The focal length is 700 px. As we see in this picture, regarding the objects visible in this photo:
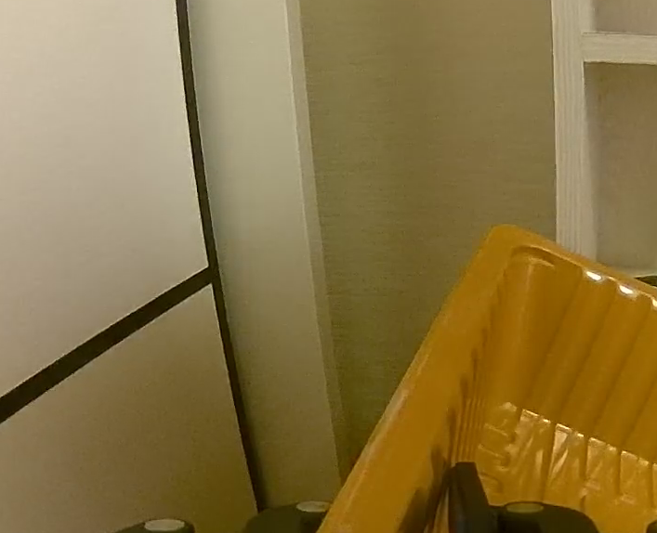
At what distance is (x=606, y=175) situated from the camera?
346mm

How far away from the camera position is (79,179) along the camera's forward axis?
0.989 feet

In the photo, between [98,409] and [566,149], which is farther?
[98,409]

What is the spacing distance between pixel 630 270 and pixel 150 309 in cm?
25.7

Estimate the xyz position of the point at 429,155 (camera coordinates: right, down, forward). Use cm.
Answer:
(5.6, -6.2, 38.1)

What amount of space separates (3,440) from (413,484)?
0.207m

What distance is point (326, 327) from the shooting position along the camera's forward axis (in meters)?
0.410

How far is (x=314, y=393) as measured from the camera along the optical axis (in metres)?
0.418

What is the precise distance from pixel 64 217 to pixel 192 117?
0.364 feet

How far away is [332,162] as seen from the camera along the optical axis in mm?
400

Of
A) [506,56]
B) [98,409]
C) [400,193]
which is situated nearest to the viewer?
[98,409]

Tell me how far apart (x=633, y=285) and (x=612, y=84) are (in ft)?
0.454

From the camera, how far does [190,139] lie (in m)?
0.377

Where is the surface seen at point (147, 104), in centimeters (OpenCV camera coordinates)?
(-9.4, -8.3, 34.1)

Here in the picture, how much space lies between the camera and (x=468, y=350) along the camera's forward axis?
179 millimetres

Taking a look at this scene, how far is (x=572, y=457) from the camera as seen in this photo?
0.239 m

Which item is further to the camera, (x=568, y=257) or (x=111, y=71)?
(x=111, y=71)

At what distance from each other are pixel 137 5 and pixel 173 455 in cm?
23.7

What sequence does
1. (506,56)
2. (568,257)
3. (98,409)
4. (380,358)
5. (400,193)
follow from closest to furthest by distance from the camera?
(568,257)
(98,409)
(506,56)
(400,193)
(380,358)

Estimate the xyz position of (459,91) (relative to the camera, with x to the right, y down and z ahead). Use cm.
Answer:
(6.9, -9.5, 36.3)

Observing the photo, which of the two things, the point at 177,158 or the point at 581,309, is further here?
the point at 177,158

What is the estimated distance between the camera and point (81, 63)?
0.297m

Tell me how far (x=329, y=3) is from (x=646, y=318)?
0.790ft
